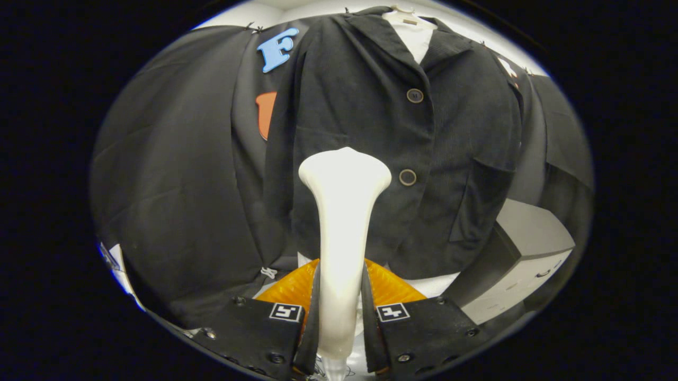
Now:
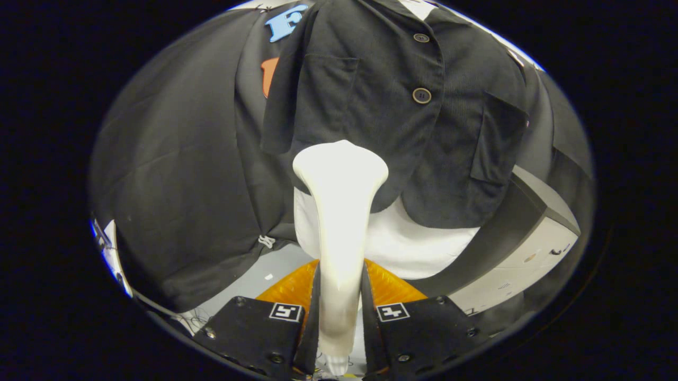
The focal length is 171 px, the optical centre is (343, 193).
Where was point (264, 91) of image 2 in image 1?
[261, 132]
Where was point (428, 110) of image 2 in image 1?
[413, 194]
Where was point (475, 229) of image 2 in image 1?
[456, 274]
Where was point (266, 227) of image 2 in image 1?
[268, 260]
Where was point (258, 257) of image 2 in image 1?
[261, 288]
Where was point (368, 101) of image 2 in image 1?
hidden
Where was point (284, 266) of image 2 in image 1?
hidden
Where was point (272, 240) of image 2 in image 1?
[274, 271]
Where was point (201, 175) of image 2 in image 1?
[204, 212]
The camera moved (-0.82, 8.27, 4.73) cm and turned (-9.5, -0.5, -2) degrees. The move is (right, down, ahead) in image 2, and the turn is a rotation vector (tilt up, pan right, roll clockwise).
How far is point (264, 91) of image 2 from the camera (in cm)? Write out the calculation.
Same point in image 1: (261, 132)
Lens distortion: too large to triangulate
Depth ≈ 59.1 cm
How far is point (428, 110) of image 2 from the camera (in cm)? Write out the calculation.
Same point in image 1: (413, 194)
Lens distortion: too large to triangulate
Depth ≈ 16.0 cm
